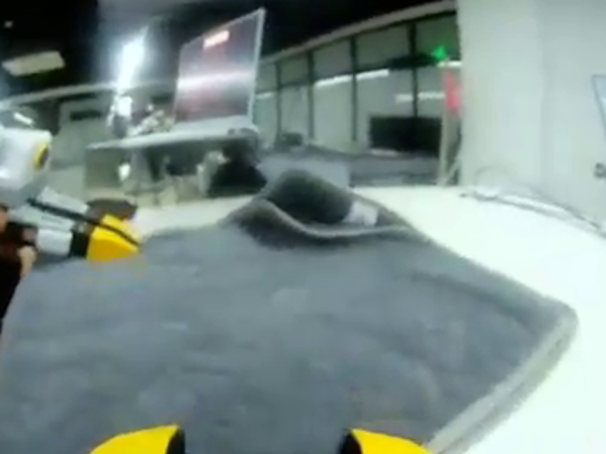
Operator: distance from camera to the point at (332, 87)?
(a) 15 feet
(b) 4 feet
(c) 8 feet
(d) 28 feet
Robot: a
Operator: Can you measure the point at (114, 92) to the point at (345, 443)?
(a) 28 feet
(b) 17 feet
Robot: b
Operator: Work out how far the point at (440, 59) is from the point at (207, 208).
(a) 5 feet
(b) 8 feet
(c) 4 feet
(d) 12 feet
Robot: d
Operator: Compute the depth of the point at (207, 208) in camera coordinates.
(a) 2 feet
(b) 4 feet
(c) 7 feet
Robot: a
